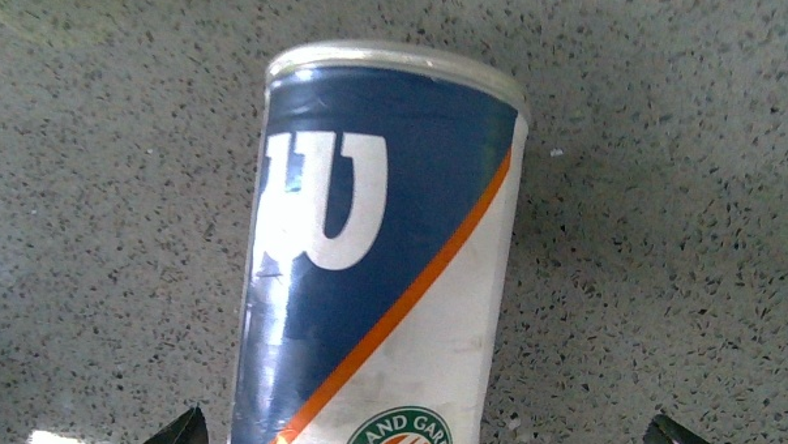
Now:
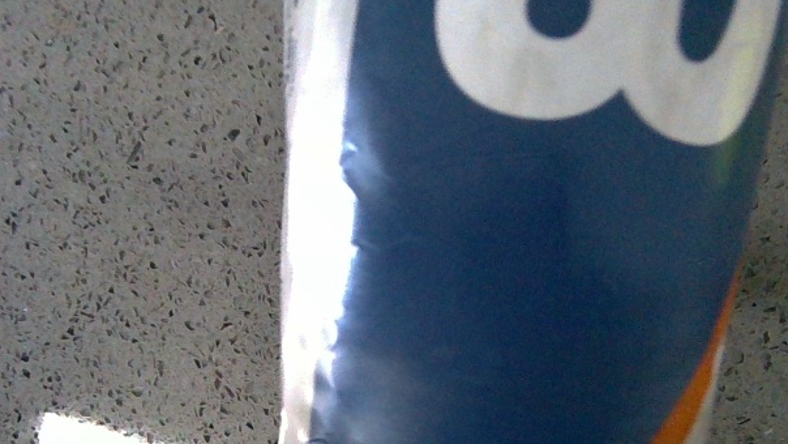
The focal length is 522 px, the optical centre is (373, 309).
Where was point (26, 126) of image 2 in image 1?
[124, 207]
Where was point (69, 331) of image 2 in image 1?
[153, 355]
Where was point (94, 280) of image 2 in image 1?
[173, 319]
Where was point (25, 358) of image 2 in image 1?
[117, 375]
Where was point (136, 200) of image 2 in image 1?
[206, 263]
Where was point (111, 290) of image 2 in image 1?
[186, 327]
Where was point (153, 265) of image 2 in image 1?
[218, 310]
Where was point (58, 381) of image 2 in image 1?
[142, 393]
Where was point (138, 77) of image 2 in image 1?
[210, 178]
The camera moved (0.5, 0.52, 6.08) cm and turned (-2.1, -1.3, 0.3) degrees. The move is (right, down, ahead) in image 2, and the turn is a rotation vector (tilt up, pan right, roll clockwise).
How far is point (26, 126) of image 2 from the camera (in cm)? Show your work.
In image 1: (124, 207)
Lens distortion: small
Corrected for the turn = (124, 207) rotated by (2.1, 1.3, -0.3) degrees = (136, 189)
Shift in x = 136 - 26 = 110 px
Pixels from centre = 136 - 373 = -237 px
Depth = (focal length * move right - pixels from centre * move ahead) / shift = (522 * 0.5 - (-237) * 6.08) / 110 = (261 - (-1440.96)) / 110 = 1701.96 / 110 = 15.5 cm
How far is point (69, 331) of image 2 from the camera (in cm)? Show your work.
In image 1: (153, 355)
Lens distortion: small
Corrected for the turn = (153, 355) rotated by (2.1, 1.3, -0.3) degrees = (168, 337)
Shift in x = 168 - 69 = 99 px
Pixels from centre = 168 - 373 = -205 px
Depth = (focal length * move right - pixels from centre * move ahead) / shift = (522 * 0.5 - (-205) * 6.08) / 99 = (261 - (-1246.4)) / 99 = 1507.4 / 99 = 15.2 cm
